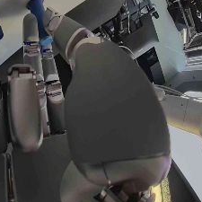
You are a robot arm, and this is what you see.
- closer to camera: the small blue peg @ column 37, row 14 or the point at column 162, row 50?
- The small blue peg @ column 37, row 14
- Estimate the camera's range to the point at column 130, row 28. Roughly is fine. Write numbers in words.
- One hundred thirty-six centimetres
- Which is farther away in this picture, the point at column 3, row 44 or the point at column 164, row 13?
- The point at column 164, row 13
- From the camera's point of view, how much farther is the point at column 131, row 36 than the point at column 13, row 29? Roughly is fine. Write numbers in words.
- One hundred twenty-seven centimetres
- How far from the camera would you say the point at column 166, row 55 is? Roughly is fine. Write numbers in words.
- Two hundred ninety-seven centimetres
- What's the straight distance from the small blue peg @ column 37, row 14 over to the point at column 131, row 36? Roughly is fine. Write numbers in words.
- One hundred forty-seven centimetres
